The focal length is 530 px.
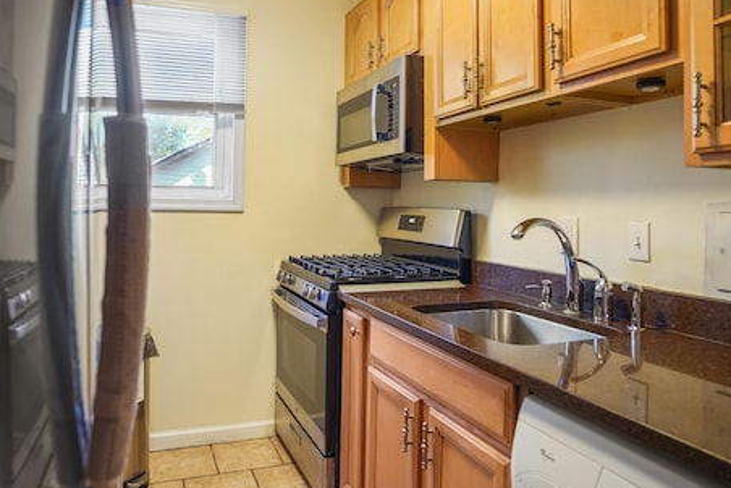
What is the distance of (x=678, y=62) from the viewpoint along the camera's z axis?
3.86 ft

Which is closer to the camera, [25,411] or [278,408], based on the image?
[25,411]

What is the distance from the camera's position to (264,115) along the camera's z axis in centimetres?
271

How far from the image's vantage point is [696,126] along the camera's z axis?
1.12 metres

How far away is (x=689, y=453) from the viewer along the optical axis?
0.78 metres

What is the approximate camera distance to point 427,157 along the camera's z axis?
6.82ft

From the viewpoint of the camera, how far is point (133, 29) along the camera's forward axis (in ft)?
1.92

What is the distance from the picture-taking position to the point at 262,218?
2742 millimetres

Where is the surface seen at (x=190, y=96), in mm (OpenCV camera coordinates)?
(-883, -744, 2580)

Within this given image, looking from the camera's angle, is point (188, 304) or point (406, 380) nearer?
point (406, 380)

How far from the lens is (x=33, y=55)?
0.53m

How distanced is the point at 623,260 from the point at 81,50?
5.12 feet

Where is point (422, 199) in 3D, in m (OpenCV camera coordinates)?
(0.28, -0.23, 2.69)

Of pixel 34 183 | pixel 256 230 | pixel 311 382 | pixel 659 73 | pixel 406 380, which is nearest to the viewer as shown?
pixel 34 183

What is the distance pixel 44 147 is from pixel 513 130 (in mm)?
1857

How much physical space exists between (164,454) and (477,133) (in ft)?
6.86

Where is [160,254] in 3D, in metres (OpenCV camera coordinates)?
(-1.02, 0.05, 2.57)

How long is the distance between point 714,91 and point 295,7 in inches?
85.7

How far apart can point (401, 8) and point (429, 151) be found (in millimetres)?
667

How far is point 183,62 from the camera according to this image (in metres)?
2.55

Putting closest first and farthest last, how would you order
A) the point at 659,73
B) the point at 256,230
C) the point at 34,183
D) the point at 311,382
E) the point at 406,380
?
the point at 34,183 < the point at 659,73 < the point at 406,380 < the point at 311,382 < the point at 256,230

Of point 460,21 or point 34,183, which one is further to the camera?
point 460,21

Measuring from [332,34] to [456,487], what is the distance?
2302 millimetres
